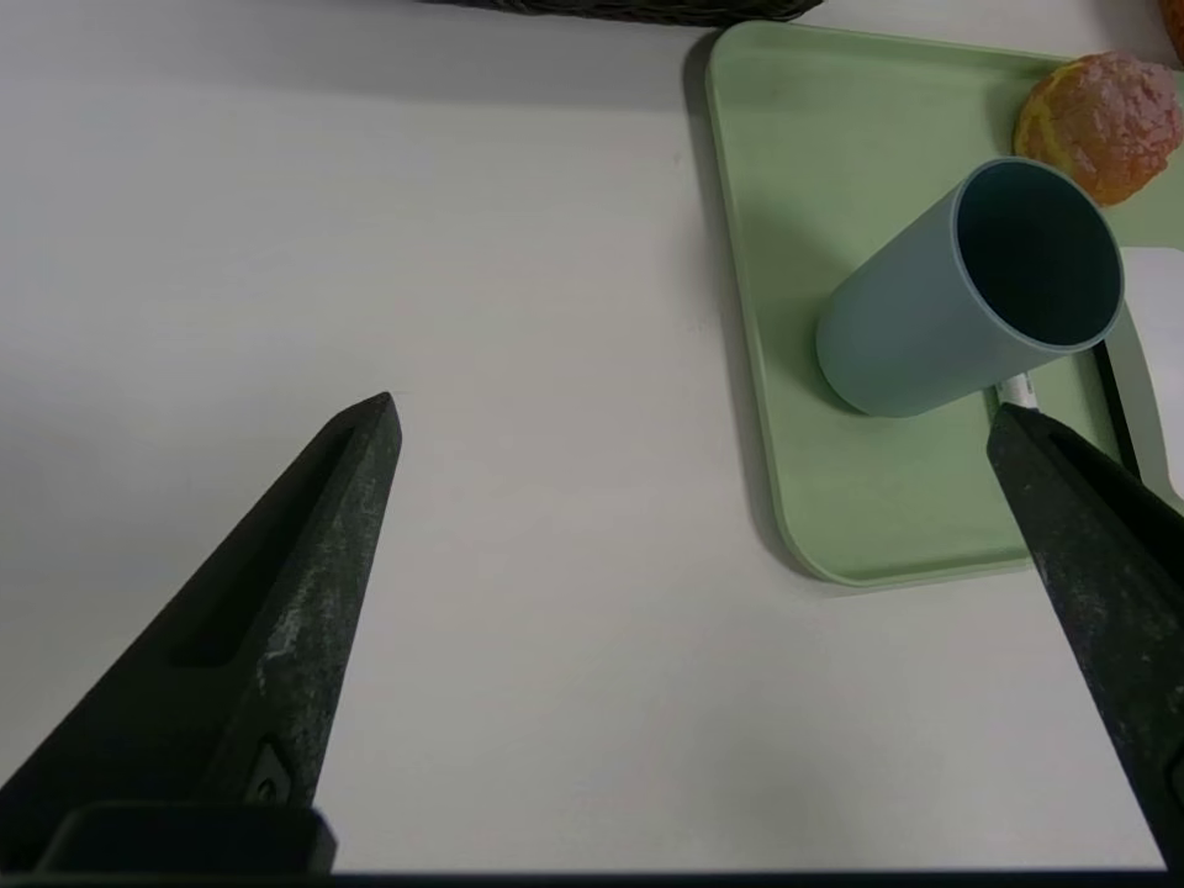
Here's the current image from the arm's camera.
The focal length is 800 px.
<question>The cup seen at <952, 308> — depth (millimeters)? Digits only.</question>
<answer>264</answer>
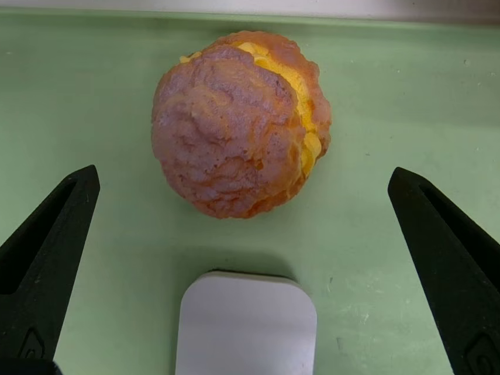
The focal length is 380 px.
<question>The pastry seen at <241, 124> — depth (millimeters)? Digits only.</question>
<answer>129</answer>
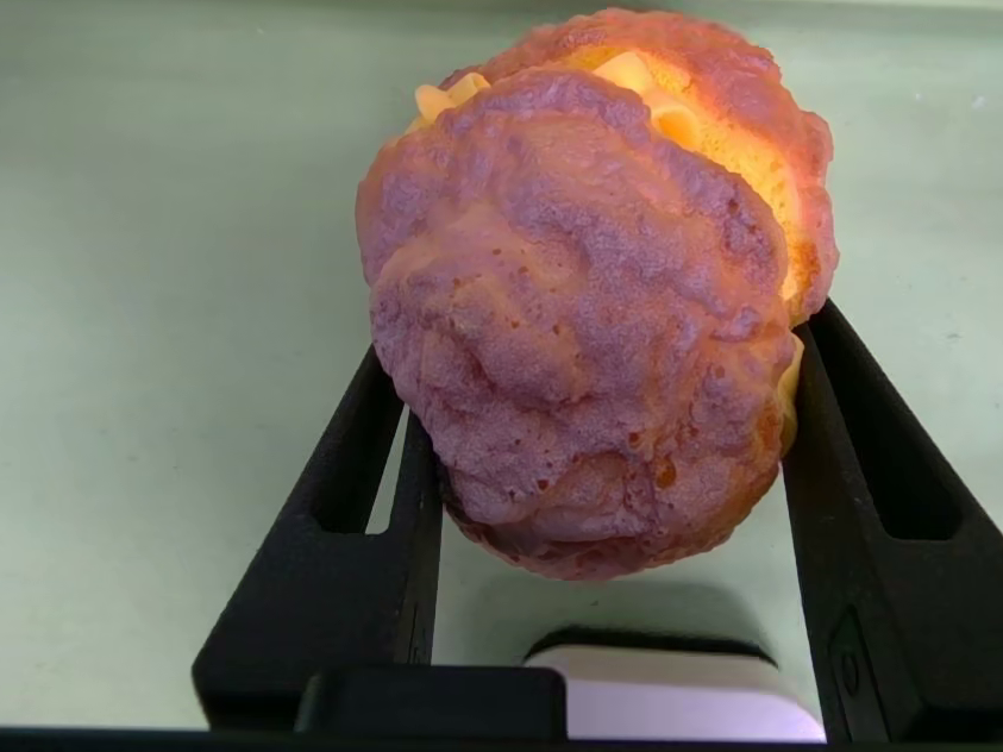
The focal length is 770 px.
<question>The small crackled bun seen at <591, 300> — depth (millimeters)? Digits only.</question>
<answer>95</answer>
